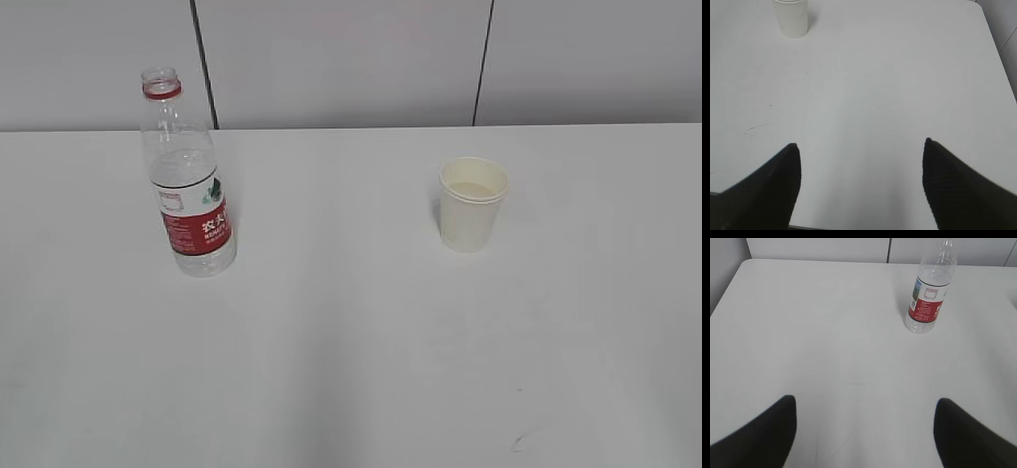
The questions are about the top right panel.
Question: What is the fingertip distance to the cup at (792, 17)? (Unit: mm) Digits only.
Answer: 391

